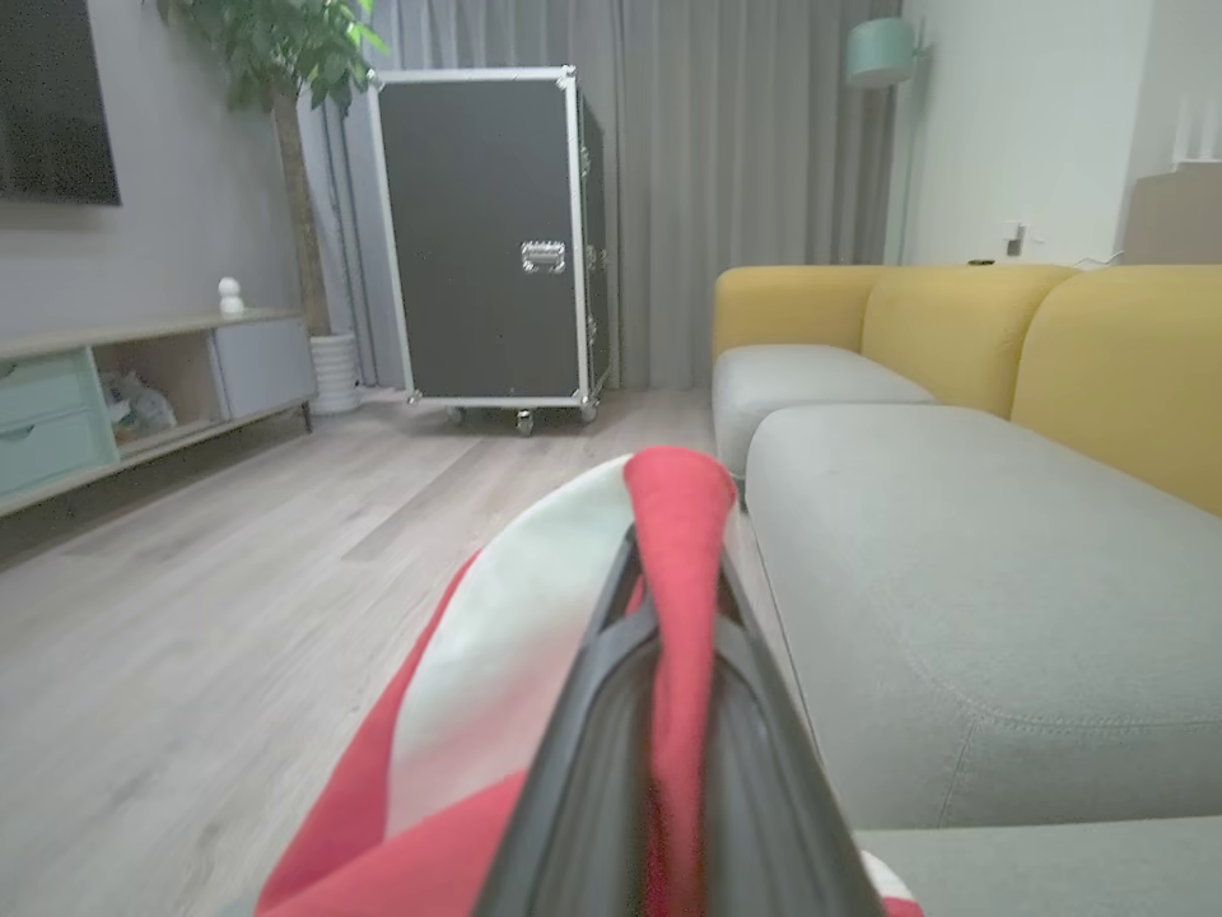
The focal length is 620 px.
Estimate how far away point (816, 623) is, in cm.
76.7
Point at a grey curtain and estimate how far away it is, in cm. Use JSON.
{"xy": [731, 166], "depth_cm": 318.1}
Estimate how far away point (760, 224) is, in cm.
326.6
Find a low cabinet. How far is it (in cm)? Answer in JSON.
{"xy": [4, 420], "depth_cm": 133.9}
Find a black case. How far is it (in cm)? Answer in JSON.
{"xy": [484, 234], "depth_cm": 223.2}
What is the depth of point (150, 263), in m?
2.106
